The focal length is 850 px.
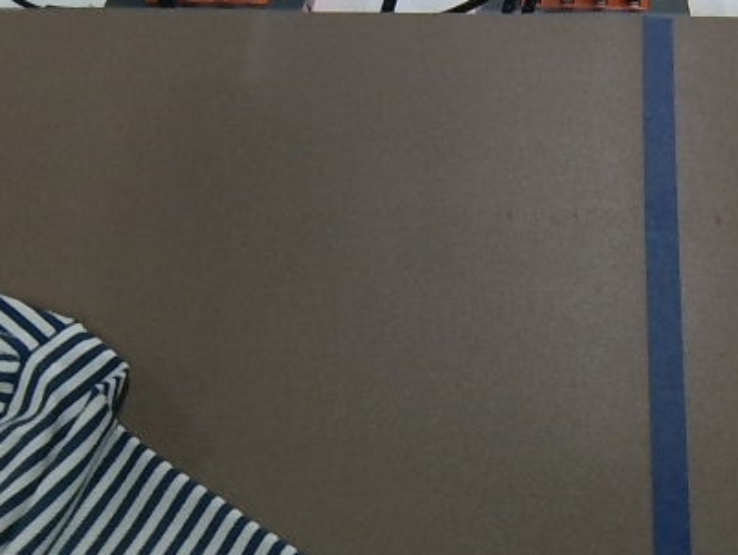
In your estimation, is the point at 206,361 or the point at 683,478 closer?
the point at 683,478

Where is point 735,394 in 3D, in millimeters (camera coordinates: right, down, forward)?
(106, 34, 237)

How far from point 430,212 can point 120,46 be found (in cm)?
12.8

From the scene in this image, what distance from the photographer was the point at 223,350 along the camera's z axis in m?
0.26

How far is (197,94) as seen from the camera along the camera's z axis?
0.983 feet

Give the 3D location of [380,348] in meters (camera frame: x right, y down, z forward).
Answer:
(0.004, 0.021, 0.255)

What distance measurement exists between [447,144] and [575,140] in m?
0.04

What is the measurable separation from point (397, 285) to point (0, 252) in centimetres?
12.9

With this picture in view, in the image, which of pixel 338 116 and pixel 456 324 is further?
pixel 338 116

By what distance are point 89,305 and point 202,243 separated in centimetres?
4.0

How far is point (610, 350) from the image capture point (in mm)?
246

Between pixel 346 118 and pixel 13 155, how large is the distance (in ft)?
0.37

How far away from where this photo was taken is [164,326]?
266mm

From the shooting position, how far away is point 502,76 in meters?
0.29

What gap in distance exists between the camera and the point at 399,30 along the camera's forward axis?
0.30 meters

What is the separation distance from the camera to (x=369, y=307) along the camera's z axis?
26.0 centimetres

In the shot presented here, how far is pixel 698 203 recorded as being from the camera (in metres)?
0.26

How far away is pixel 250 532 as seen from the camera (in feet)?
0.77

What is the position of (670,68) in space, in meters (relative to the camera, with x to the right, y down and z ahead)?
(0.102, -0.070, 0.285)

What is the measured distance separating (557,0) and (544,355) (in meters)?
0.21

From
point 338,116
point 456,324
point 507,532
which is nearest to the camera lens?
point 507,532

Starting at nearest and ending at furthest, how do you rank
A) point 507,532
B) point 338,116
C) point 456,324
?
point 507,532 → point 456,324 → point 338,116
